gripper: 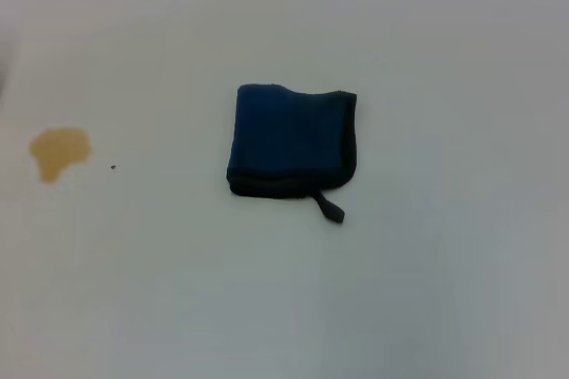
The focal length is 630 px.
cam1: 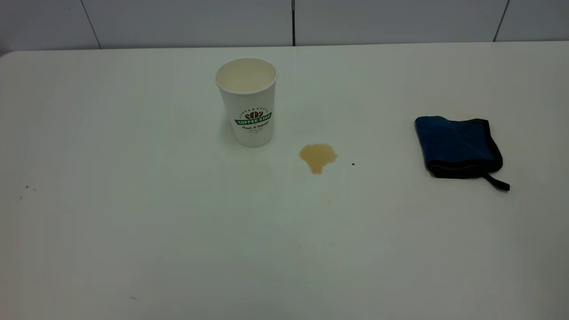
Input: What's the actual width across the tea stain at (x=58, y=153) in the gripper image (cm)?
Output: 5.2
